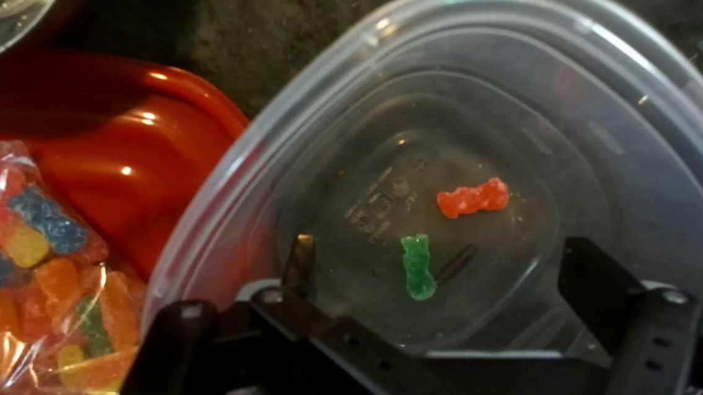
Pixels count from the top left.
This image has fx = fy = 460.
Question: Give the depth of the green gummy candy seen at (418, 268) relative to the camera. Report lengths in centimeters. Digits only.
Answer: 20.1

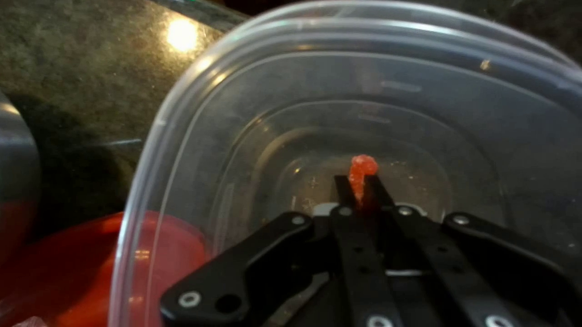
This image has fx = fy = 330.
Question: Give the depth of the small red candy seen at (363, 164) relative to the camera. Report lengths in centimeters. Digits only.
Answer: 16.8

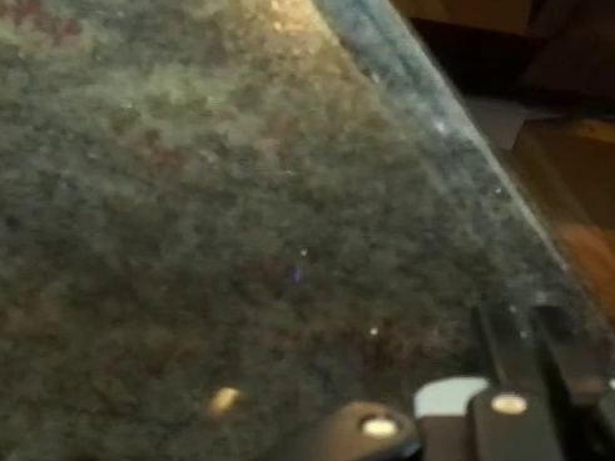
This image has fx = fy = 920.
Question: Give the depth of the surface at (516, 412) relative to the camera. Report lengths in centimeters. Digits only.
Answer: 12.3

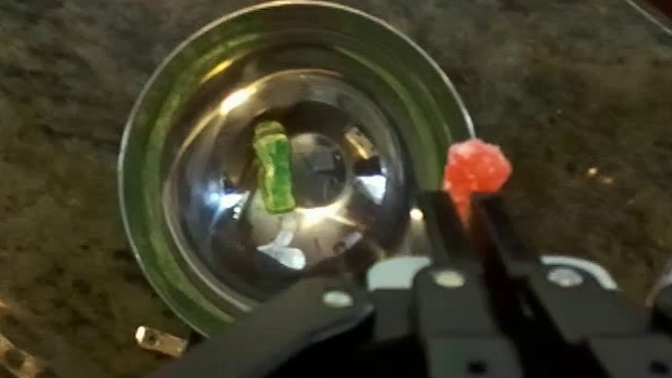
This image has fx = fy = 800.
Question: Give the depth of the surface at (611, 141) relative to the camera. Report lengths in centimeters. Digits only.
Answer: 32.0

